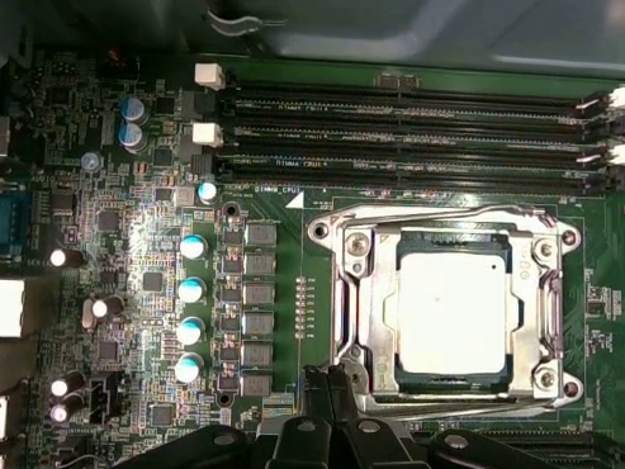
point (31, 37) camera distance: 14.5 cm
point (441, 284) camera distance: 18.1 cm
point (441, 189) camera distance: 18.8 cm
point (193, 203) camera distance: 17.9 cm
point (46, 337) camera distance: 17.3 cm
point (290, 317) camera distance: 18.3 cm
